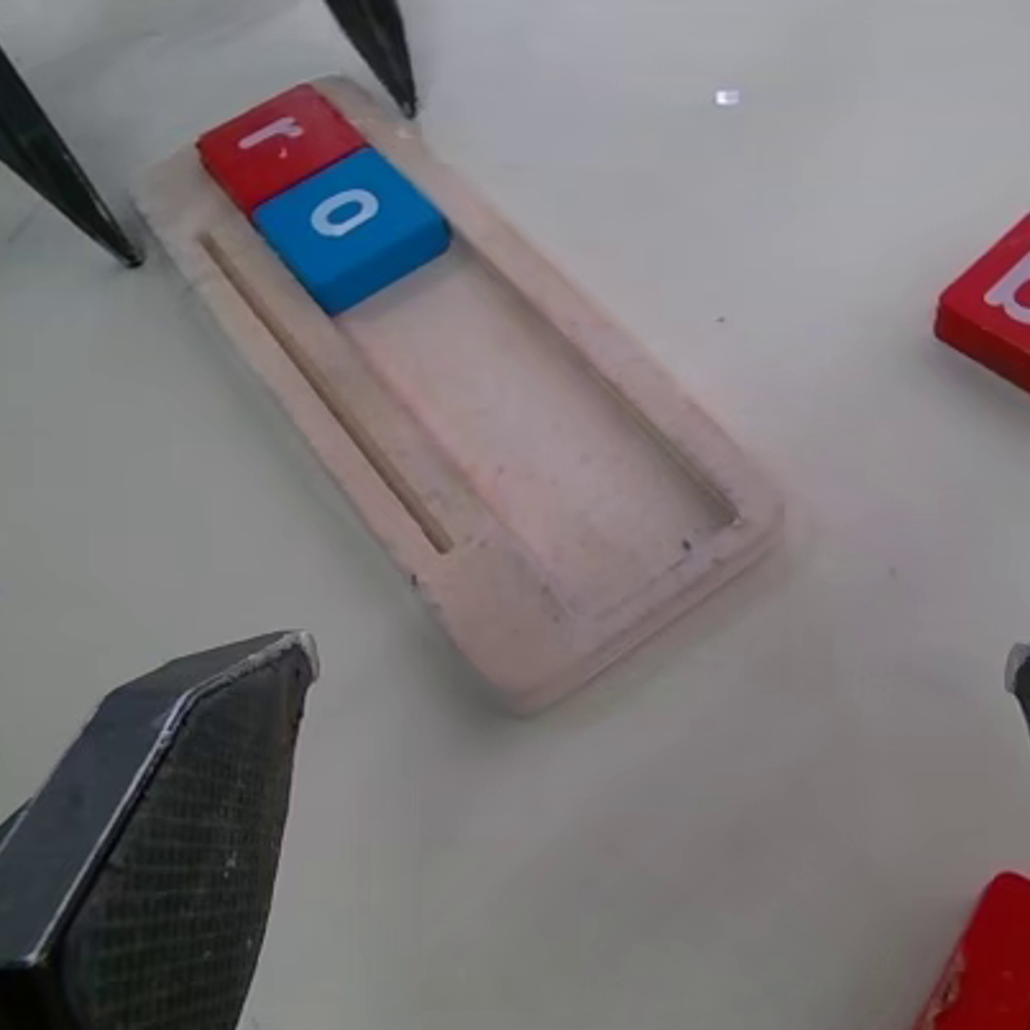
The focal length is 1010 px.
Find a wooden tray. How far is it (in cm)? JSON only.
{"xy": [548, 486], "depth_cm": 17.7}
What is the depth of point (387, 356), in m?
0.20
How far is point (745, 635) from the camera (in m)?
0.16
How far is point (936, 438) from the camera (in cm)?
17.1
